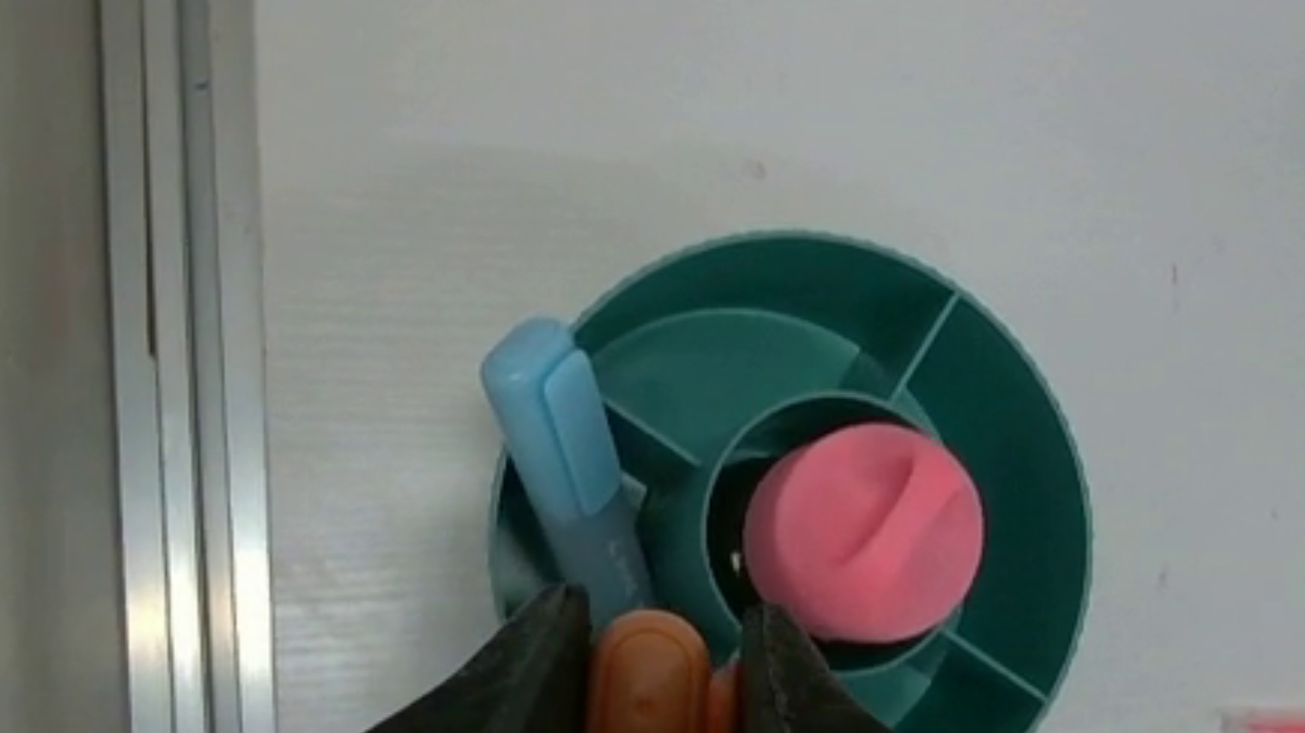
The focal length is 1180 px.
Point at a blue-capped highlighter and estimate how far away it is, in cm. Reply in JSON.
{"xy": [540, 378], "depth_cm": 24.5}
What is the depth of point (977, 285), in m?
0.396
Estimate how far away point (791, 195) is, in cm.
38.5
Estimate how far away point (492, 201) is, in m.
0.365
